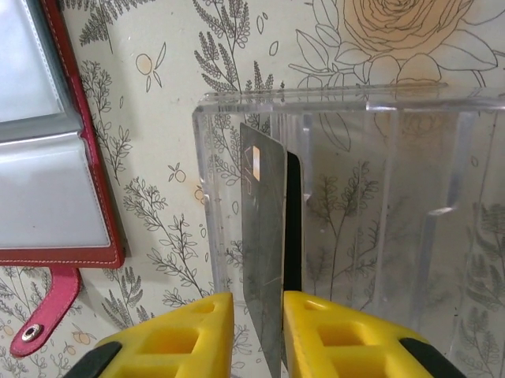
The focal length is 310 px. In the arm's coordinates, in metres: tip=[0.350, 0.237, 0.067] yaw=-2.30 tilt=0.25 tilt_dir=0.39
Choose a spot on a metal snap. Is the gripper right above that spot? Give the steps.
Metal snap: pixel (31, 333)
Spot straight below the gripper: (282, 227)
Error right in the picture ~ -0.132 m
Error up in the picture ~ -0.062 m
Picture right, in the arm's axes = (cos(yaw), sin(yaw)) = (cos(-2.30), sin(-2.30)) = (-0.666, -0.746)
Picture up, in the arm's axes = (-sin(yaw), cos(yaw)) = (0.746, -0.666)
Move = error right * picture right + error up * picture up = -0.132 * (-0.666, -0.746) + (-0.062) * (0.746, -0.666) = (0.042, 0.140) m
New position = tip + move = (0.350, 0.237) + (0.042, 0.140) = (0.392, 0.377) m
Distance to move = sqrt(0.042**2 + 0.140**2) = 0.146 m
Lined up (within 0.02 m)? 0.146 >= 0.02, so no
